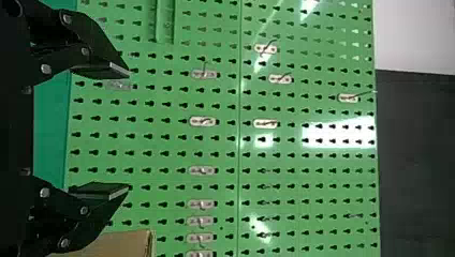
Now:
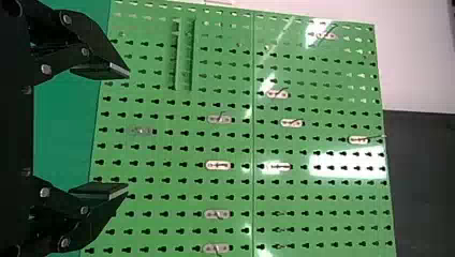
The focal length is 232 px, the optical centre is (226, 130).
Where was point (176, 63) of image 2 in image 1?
[157, 14]
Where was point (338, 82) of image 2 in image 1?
[330, 38]
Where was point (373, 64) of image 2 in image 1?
[368, 19]
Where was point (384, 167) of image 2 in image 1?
[373, 126]
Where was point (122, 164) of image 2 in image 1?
[102, 119]
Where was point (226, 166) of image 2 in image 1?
[212, 122]
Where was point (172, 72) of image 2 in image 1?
[152, 23]
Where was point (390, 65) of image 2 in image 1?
[386, 23]
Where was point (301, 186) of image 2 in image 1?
[287, 144]
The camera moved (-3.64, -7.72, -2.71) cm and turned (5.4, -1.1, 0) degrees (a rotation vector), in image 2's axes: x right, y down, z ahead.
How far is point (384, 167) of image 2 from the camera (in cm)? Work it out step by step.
Same point in image 1: (373, 126)
Lens distortion: small
Without the rotation = (373, 126) rotated by (-5.4, 1.1, 0) degrees = (380, 148)
Parallax in y = 148 − 167 = -19 px
Pixels from centre = 148 − 130 = 18 px
Depth = (focal length × move down − pixels from centre × move ahead) ÷ parallax = (232 × (-7.72) − 18 × (-2.71)) ÷ (-19) = (-1791.04 − (-48.78)) ÷ (-19) = -1742.26 ÷ (-19) = 91.7 cm
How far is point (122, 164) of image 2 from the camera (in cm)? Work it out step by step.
Same point in image 1: (102, 119)
Lens distortion: small
Without the rotation = (102, 119) rotated by (-5.4, 1.1, 0) degrees = (108, 141)
Parallax in y = 141 − 164 = -23 px
Pixels from centre = 141 − 130 = 11 px
Depth = (focal length × move down − pixels from centre × move ahead) ÷ parallax = (232 × (-7.72) − 11 × (-2.71)) ÷ (-23) = (-1791.04 − (-29.81)) ÷ (-23) = -1761.23 ÷ (-23) = 76.6 cm
